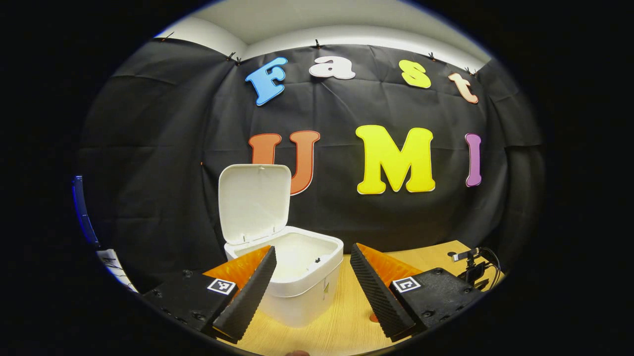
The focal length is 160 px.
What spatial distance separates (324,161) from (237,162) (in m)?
0.365

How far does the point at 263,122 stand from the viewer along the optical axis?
602mm

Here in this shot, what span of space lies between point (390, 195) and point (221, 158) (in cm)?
73.2

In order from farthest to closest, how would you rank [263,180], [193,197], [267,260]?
1. [193,197]
2. [263,180]
3. [267,260]

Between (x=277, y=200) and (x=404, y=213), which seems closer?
(x=277, y=200)

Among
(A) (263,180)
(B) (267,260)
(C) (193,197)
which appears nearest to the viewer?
(B) (267,260)

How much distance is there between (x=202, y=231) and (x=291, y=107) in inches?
29.36

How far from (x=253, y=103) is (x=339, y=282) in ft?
2.972

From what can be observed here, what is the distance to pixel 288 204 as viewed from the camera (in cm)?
39.5

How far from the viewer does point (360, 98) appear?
1.849 feet

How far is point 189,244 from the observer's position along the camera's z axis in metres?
0.488

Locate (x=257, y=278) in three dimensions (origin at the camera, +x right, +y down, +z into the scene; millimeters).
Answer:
(-40, 75, 84)

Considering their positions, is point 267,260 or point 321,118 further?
point 321,118

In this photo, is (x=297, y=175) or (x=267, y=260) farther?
(x=297, y=175)

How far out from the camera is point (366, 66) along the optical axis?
547mm

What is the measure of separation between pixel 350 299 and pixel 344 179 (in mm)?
483

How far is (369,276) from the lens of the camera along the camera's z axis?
0.086m

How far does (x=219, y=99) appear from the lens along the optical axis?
58.7 centimetres

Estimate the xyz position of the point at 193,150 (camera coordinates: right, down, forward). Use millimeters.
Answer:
(-545, -161, 539)

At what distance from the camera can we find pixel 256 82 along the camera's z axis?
23.35 inches

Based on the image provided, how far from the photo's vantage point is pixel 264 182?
1.044ft

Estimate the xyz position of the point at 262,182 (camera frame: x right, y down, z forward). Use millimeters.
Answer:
(-110, 1, 315)

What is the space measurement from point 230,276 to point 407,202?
656 mm
